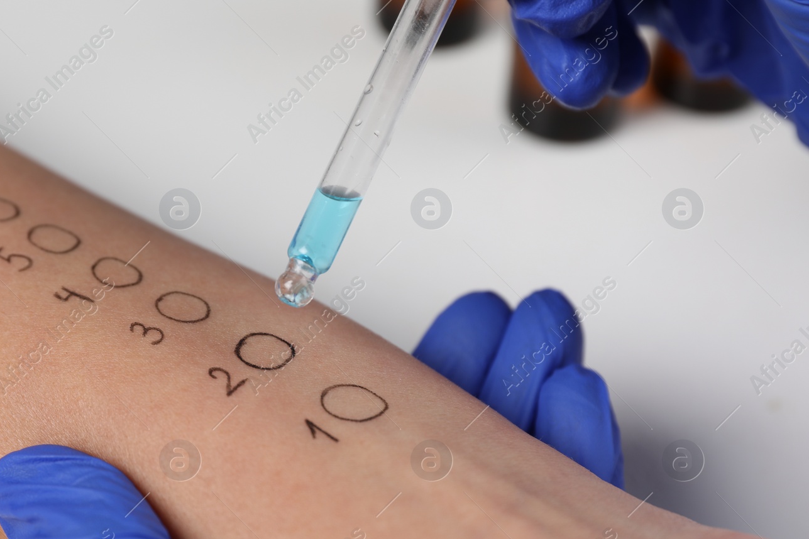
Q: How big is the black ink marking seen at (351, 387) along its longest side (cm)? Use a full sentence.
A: Tip to tip, the black ink marking seen at (351, 387) measures about 1.6 cm.
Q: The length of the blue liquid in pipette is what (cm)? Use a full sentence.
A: The overall length of the blue liquid in pipette works out to 1.8 cm.
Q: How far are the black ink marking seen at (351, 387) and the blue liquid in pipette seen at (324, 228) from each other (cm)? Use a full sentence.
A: In the real scene, the black ink marking seen at (351, 387) and the blue liquid in pipette seen at (324, 228) are separated by 3.8 cm, point to point.
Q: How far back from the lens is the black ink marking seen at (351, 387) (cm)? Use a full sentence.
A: In this image, the depth of the black ink marking seen at (351, 387) is roughly 25.4 cm.
